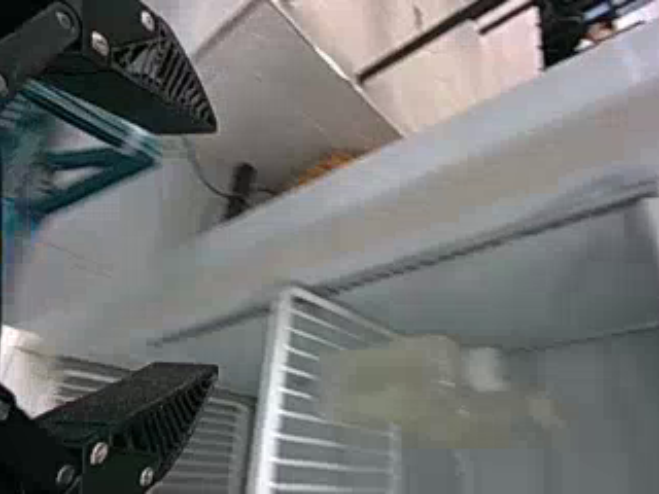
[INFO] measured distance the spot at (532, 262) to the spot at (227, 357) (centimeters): 44
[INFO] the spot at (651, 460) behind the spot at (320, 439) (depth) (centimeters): 6
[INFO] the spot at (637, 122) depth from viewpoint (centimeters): 21
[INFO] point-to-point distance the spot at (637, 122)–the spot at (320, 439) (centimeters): 32
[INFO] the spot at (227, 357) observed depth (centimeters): 63
